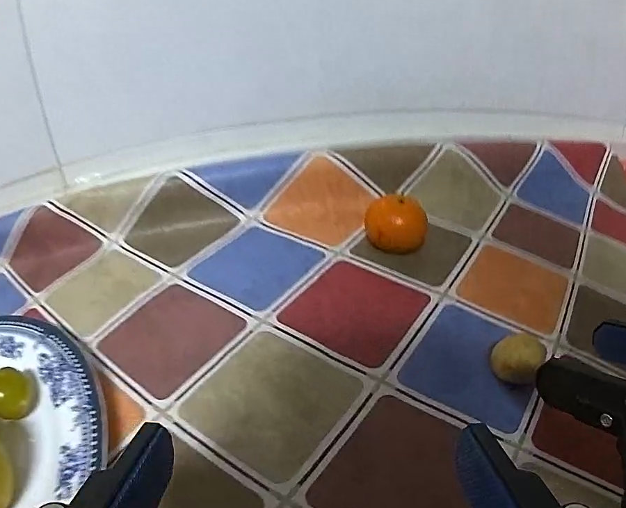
- Distance of the spot at pixel (417, 27) relative to the spot at pixel (197, 83), in mm? Roughly is fine. Reply in plain English.
- The distance is about 176 millimetres.
- Depth of the spot at pixel (448, 260) from the viewer, in mm? Roughly is fine. Reply in plain English.
- About 281 millimetres from the camera.
- Let me know the depth of the spot at pixel (467, 295). (in mm) Roughly is fine. Reply in plain English.
- 253 millimetres from the camera.
- How far is the spot at pixel (284, 220) to the spot at pixel (65, 163), in mm? Roughly is fine. Reply in plain English.
- approx 185 millimetres
- Tell me the distance between the camera and the spot at pixel (566, 154). (in mm) Roughly is fine. Reply in plain English.
- Around 362 millimetres.
